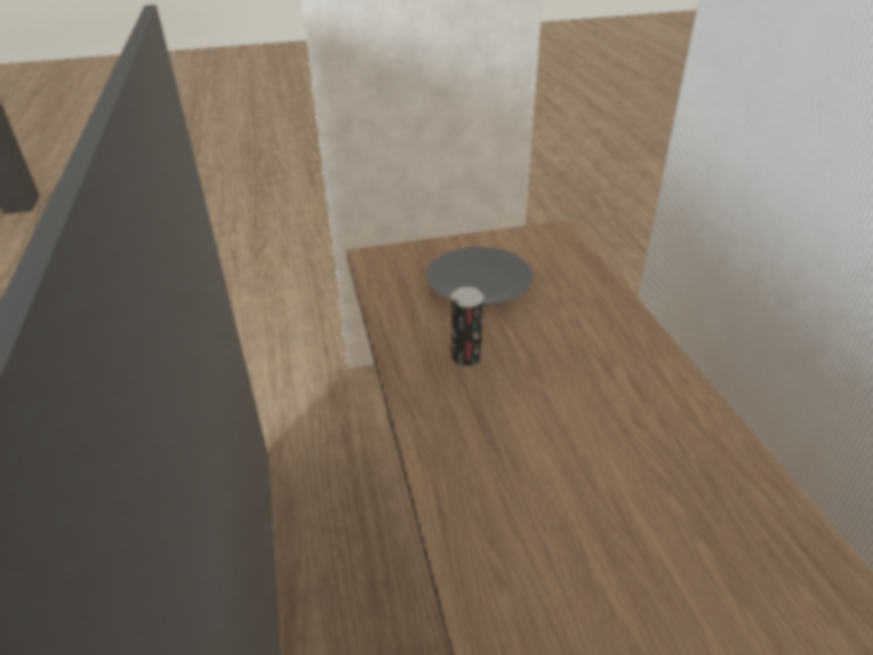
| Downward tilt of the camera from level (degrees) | 37 |
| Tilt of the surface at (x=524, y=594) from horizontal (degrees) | 0 |
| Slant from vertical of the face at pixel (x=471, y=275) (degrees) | 90 |
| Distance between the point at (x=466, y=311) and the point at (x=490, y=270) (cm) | 33 |
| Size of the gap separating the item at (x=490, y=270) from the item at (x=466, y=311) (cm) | 11 |
